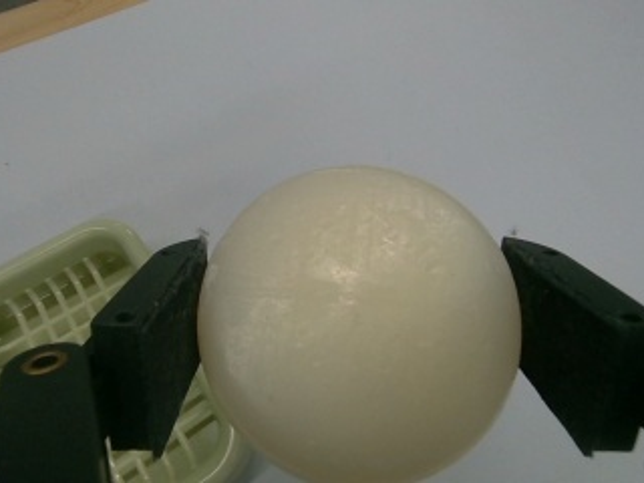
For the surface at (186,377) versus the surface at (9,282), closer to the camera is the surface at (186,377).
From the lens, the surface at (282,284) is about seventy-nine millimetres away.
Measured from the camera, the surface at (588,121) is two hundred seventy-five millimetres away.
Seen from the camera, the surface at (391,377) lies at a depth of seventy-four millimetres.
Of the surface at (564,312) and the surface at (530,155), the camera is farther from the surface at (530,155).
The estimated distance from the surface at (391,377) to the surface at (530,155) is two hundred twenty-seven millimetres.
